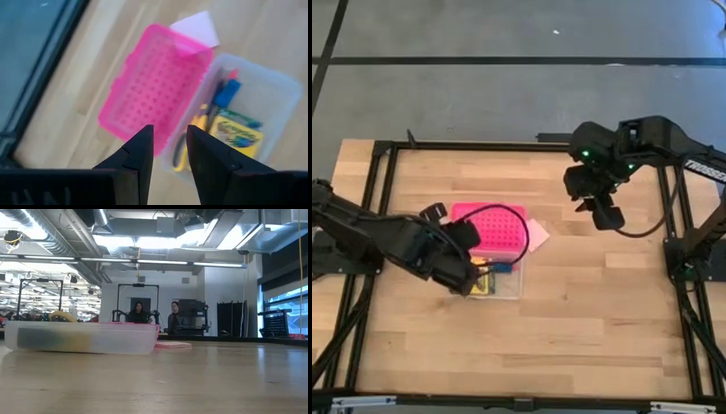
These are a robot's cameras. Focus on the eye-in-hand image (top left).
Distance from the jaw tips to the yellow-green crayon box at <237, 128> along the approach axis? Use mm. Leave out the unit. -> 149
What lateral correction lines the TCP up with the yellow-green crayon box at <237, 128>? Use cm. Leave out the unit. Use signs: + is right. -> 11.5
